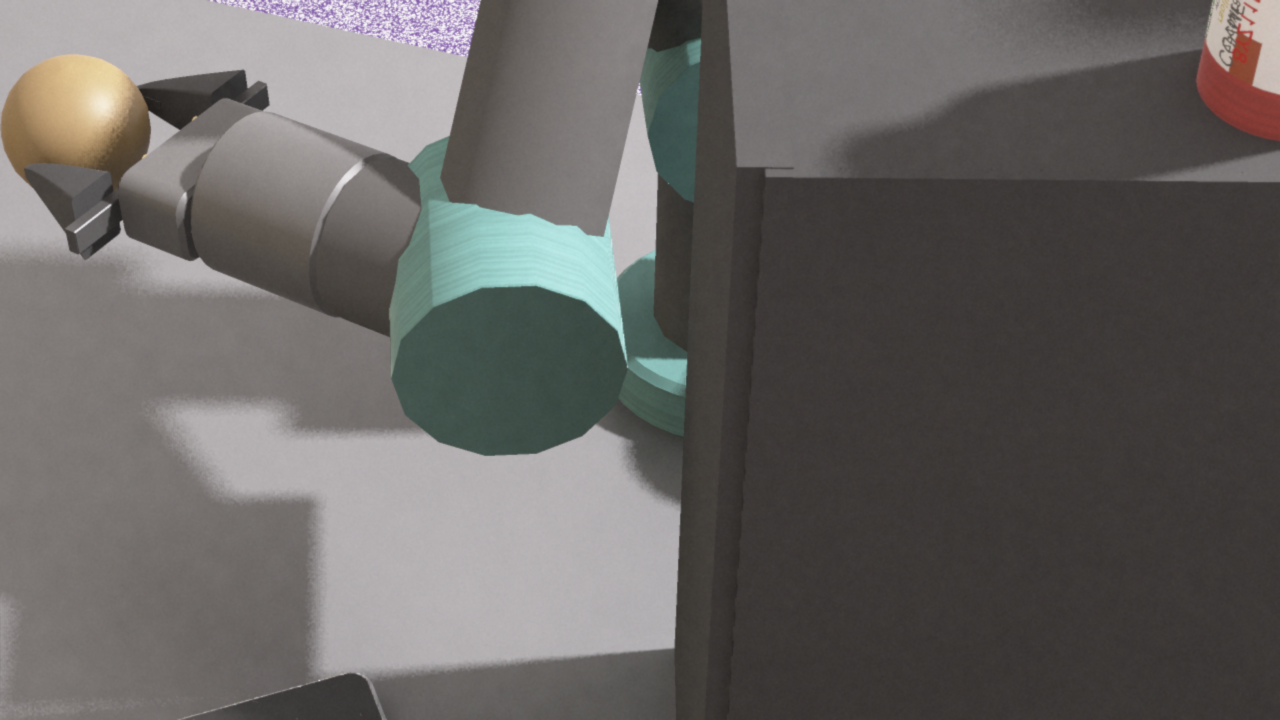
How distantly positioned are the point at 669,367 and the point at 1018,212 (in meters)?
0.545

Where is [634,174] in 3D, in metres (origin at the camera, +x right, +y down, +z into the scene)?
(-0.003, -0.103, 1.349)

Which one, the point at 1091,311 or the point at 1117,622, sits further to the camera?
the point at 1117,622

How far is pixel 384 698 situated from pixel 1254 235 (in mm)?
538

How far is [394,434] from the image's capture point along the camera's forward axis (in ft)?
3.923

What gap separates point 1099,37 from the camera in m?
0.687

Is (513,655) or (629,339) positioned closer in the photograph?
(513,655)

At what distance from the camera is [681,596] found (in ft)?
3.332

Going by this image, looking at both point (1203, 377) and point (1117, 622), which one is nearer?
point (1203, 377)

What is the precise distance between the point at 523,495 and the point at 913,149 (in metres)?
0.549

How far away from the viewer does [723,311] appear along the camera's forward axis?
27.60 inches

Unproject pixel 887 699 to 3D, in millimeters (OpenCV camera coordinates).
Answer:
(80, 110, 786)

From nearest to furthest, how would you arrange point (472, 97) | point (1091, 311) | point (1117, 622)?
1. point (1091, 311)
2. point (1117, 622)
3. point (472, 97)

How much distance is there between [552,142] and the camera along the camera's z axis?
972 millimetres

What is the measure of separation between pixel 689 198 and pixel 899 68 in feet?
1.394

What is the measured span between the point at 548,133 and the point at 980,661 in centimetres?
30.9

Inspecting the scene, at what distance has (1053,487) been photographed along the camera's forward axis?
71.9 cm

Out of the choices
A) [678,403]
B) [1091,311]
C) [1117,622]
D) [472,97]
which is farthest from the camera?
[678,403]

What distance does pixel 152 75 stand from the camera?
1.408 metres

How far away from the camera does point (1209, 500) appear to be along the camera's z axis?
0.724 metres

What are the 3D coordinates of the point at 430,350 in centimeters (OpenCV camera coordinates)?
(-8.3, -0.4, 95.9)

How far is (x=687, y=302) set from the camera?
3.841 feet

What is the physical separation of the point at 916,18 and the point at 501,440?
0.358 metres
